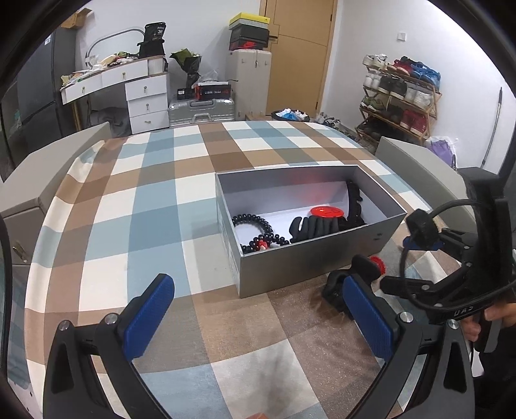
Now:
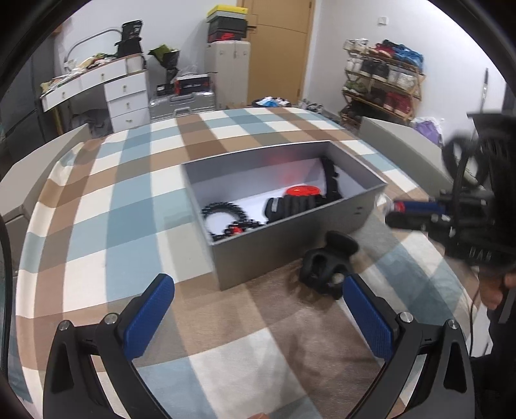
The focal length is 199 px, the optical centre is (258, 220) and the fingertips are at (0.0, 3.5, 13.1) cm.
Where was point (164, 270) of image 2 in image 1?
[189, 278]
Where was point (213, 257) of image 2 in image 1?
[240, 269]
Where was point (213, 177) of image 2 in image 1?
[241, 190]
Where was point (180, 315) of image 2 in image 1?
[204, 324]
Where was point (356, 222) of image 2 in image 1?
[375, 247]
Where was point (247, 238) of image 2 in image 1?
[274, 254]
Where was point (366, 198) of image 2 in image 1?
[387, 226]
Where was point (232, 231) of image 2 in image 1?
[257, 244]
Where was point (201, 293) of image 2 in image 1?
[224, 303]
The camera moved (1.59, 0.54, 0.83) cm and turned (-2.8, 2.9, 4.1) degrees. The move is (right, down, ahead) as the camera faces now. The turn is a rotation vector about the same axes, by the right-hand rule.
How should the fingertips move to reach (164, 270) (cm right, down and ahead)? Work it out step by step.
In image 1: (189, 278)
Lens distortion: too large to triangulate
Depth ≈ 15.9 cm
Right of the camera ≈ -8.3 cm
Down from the camera ≈ 4.4 cm
Offset = (right, down, depth) - fingertips = (-8.3, 4.4, 15.9) - (0.0, 3.5, 13.1) = (-8.3, 0.9, 2.8) cm
Is that point where the fingertips would close? no
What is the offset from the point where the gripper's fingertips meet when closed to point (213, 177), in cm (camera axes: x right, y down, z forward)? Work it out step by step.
In image 1: (241, 190)
Lens distortion: too large to triangulate
Depth ≈ 19.1 cm
Right of the camera ≈ -4.5 cm
Down from the camera ≈ -4.3 cm
Offset = (right, down, depth) - fingertips = (-4.5, -4.3, 19.1) - (0.0, 3.5, 13.1) = (-4.5, -7.8, 6.0) cm
Is that point where the fingertips would close? no
